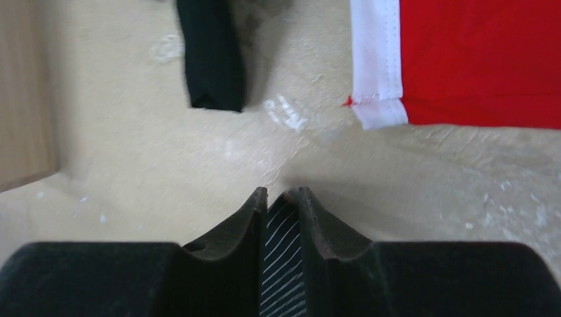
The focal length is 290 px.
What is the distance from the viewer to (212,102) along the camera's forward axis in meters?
0.147

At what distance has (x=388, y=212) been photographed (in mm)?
147

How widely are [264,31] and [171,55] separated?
0.190 ft

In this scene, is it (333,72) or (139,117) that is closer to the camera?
(333,72)

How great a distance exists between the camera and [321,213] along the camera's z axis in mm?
104

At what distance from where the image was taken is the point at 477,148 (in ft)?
0.407

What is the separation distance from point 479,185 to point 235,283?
12.0 centimetres

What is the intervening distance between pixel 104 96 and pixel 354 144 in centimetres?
16.2

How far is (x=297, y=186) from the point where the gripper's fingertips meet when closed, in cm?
1.3

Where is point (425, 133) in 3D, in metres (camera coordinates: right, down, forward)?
(0.063, -0.014, 0.129)

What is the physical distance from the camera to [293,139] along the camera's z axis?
5.97 inches

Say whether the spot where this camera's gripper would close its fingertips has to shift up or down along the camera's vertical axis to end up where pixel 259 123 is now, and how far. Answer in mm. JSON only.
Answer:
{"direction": "up", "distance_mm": 36}

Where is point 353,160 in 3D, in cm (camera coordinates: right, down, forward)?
(3.4, -0.2, 14.4)

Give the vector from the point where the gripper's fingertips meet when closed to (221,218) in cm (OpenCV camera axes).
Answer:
(-4.0, 2.0, 3.6)

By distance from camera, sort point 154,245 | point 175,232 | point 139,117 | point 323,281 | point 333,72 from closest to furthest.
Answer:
point 154,245
point 323,281
point 333,72
point 139,117
point 175,232

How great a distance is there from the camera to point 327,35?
0.425ft

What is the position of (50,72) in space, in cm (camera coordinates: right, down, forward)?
(-16.2, -6.2, 19.6)

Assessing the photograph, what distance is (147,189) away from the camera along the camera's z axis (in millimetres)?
201

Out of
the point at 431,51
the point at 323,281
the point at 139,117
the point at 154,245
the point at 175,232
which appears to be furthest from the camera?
the point at 175,232

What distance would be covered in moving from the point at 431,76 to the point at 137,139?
17.4cm

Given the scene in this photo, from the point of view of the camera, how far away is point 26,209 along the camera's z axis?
263 millimetres

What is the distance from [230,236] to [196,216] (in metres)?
0.119

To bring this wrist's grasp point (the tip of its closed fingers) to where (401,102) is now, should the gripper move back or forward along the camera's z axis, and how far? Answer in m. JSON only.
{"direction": "back", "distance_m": 0.032}

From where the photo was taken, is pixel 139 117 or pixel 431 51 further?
pixel 139 117

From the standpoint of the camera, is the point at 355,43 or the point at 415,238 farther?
the point at 415,238

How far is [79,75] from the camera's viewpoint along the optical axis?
18.7 cm

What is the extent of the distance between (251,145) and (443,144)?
96 mm
